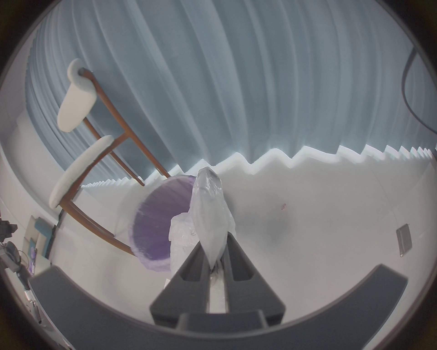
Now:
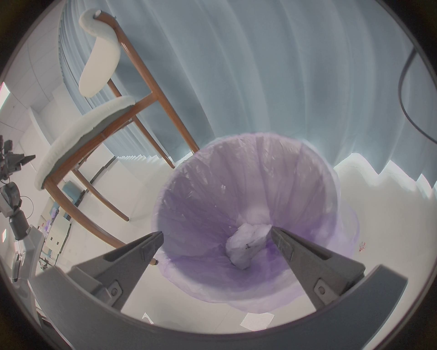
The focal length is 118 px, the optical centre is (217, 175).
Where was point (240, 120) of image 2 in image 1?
[187, 142]
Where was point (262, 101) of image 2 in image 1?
[197, 130]
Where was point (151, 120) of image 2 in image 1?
[121, 148]
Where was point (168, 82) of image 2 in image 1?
[133, 119]
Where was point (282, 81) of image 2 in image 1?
[208, 115]
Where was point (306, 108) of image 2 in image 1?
[228, 127]
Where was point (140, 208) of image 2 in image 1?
[121, 223]
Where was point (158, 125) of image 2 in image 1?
[127, 152]
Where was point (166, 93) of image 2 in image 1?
[132, 127]
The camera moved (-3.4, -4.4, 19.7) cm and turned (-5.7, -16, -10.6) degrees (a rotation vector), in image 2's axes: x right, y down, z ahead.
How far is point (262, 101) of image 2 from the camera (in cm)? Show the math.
Match in image 1: (197, 130)
Lens distortion: too large to triangulate
Depth: about 28.4 cm
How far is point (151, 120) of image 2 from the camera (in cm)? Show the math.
Match in image 1: (121, 148)
Lens distortion: too large to triangulate
Depth: about 54.2 cm
